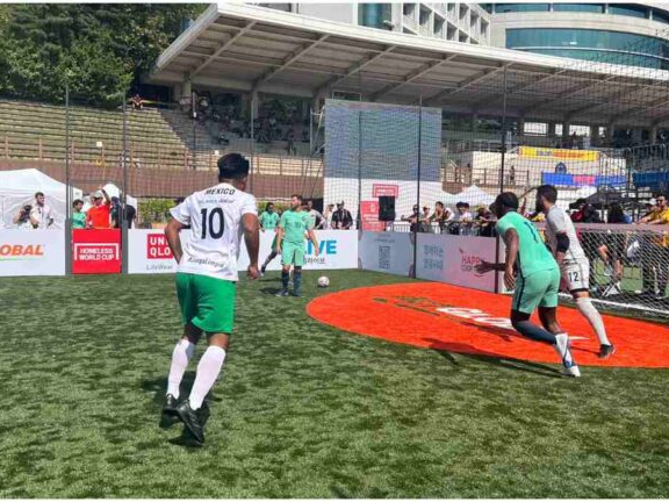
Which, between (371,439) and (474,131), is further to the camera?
(474,131)

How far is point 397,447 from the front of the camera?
420 cm

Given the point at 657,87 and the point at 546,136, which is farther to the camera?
the point at 546,136

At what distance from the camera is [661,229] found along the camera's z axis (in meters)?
9.14

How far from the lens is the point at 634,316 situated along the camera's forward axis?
9.98 metres

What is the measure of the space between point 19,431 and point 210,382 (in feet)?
4.37

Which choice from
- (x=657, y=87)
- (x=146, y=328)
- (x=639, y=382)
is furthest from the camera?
(x=657, y=87)

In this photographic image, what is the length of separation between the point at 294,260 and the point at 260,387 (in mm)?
6342

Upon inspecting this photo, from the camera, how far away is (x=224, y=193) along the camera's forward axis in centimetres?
475

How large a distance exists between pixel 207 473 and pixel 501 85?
37112 millimetres

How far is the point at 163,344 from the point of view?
7.53m

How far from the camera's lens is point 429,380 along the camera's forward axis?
237 inches

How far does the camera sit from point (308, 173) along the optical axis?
3126cm

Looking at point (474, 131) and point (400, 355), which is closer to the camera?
point (400, 355)

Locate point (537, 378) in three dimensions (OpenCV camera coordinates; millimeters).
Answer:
(1944, 1220, 6085)

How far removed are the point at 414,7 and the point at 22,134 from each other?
37668 millimetres

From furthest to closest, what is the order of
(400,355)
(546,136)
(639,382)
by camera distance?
1. (546,136)
2. (400,355)
3. (639,382)

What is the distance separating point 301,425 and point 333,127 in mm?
23068

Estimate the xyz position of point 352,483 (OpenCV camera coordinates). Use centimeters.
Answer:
(10, 131, 361)

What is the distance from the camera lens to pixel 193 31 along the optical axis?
99.2 feet

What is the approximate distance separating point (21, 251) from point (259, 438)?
13.5 metres

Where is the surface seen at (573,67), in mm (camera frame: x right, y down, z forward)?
(10690, -8196, 28337)

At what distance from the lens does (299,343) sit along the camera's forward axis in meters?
7.68
